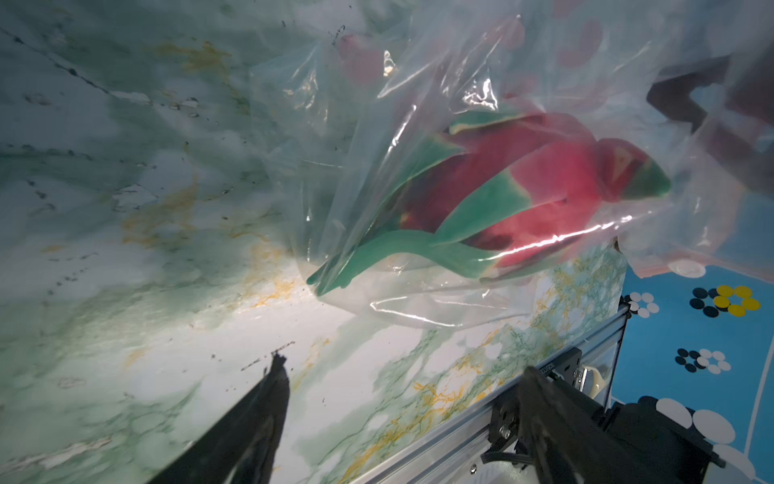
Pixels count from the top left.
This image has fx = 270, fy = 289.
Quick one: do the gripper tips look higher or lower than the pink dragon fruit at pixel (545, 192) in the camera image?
Lower.
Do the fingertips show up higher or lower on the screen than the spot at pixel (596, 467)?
Higher.
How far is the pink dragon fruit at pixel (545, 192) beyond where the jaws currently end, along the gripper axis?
Around 5.4 cm.
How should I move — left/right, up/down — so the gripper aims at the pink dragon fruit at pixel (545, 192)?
Right by 6.6 cm, up by 4.6 cm.
